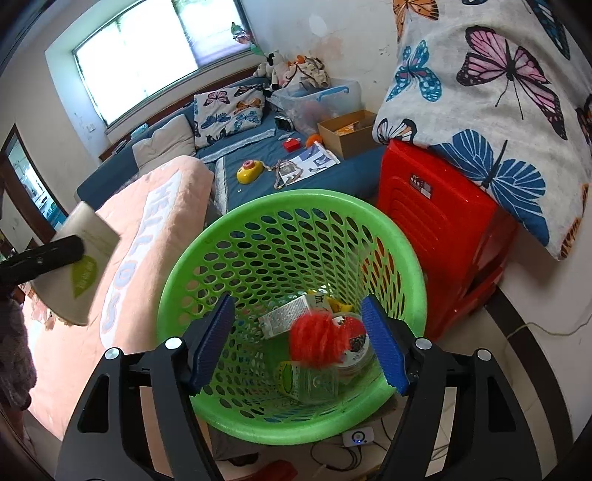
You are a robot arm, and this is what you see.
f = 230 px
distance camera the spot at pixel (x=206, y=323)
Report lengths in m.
0.09 m
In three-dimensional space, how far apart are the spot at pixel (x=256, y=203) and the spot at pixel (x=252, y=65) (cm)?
258 cm
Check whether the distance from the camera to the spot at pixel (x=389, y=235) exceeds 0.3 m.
no
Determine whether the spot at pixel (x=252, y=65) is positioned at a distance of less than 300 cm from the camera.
yes
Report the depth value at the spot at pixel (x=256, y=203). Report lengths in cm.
29 cm
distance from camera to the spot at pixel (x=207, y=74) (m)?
1.88 m
